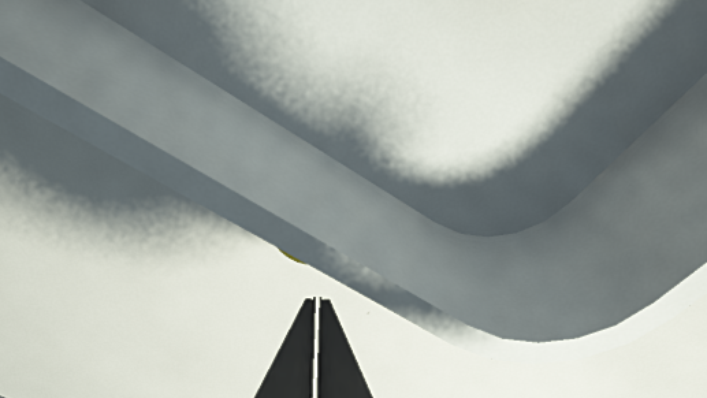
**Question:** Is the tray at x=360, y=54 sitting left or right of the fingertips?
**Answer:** Right.

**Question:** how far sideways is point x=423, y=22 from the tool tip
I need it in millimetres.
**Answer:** 25 mm right.

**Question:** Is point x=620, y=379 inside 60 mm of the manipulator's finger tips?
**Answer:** No.

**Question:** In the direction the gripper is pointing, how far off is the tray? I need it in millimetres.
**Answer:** 30 mm.

